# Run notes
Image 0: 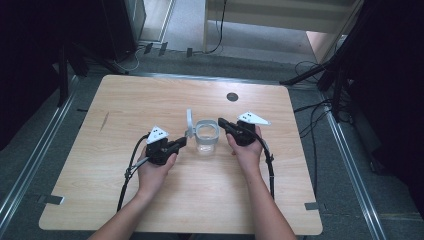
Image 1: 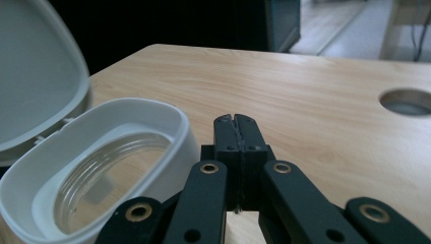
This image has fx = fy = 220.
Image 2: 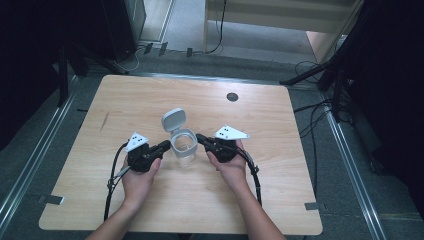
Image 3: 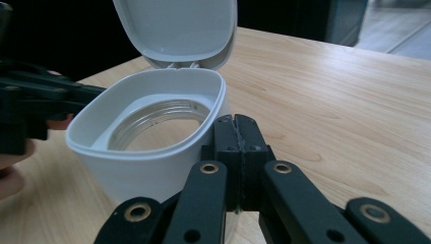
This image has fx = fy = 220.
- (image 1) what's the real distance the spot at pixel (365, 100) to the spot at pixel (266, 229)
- 22.5 cm
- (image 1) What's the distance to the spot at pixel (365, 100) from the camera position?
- 23.3 cm
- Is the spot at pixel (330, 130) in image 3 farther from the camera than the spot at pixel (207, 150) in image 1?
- Yes
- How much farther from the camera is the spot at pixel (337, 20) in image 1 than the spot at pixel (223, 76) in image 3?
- 176.1 cm
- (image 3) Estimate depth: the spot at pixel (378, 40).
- 179.9 cm
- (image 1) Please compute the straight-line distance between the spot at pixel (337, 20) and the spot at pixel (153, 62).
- 226.7 cm
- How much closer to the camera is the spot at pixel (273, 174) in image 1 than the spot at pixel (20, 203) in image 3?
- 14.0 cm
